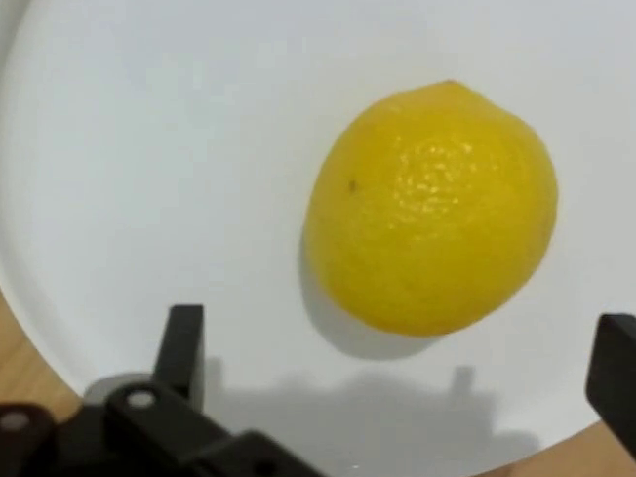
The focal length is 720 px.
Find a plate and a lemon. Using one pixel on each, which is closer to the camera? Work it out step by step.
Plate: at (173, 130), depth ≈ 21.7 cm
Lemon: at (432, 209), depth ≈ 18.2 cm
Depths: 18.2 < 21.7
Answer: lemon
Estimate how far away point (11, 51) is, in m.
0.20
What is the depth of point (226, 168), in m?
0.23
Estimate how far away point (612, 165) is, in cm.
23.1
